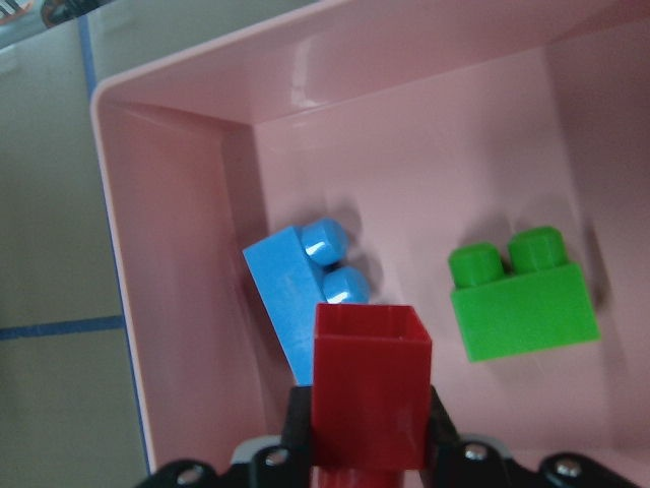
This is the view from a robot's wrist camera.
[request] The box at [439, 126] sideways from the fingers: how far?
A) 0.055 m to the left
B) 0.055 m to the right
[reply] B)
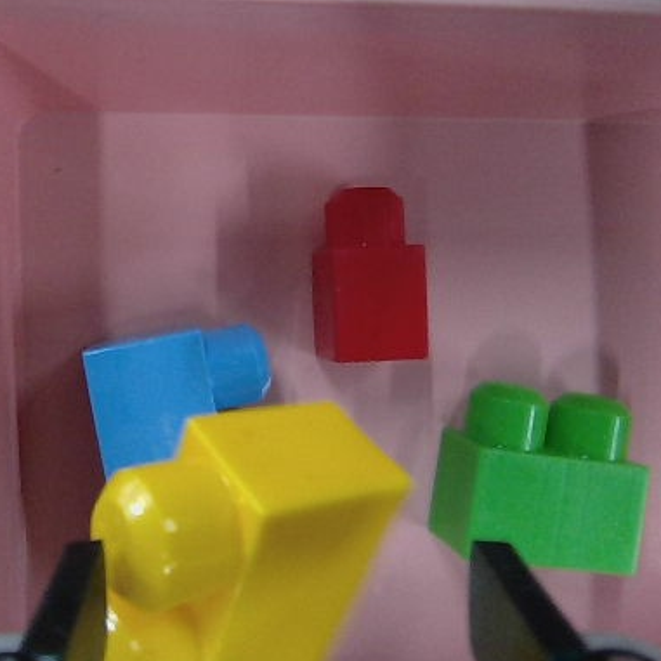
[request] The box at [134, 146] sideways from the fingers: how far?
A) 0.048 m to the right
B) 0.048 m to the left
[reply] B)
